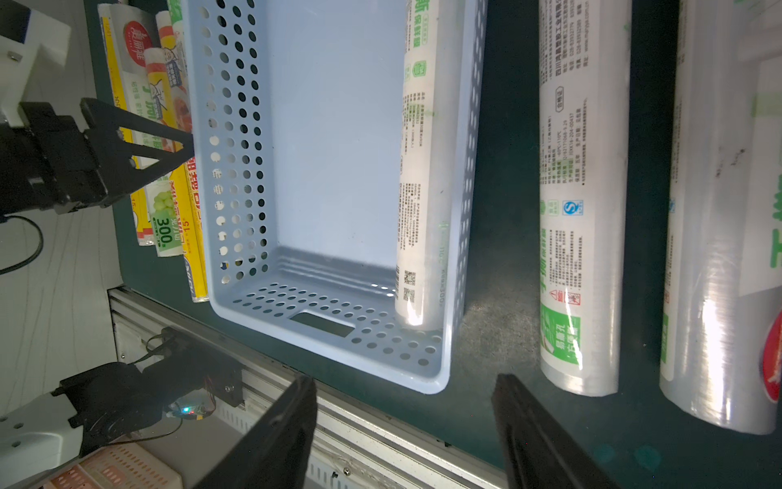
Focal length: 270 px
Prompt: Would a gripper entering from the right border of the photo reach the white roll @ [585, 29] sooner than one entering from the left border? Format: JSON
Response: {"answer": "yes"}

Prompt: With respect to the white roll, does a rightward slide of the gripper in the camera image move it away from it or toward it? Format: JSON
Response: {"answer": "toward it"}

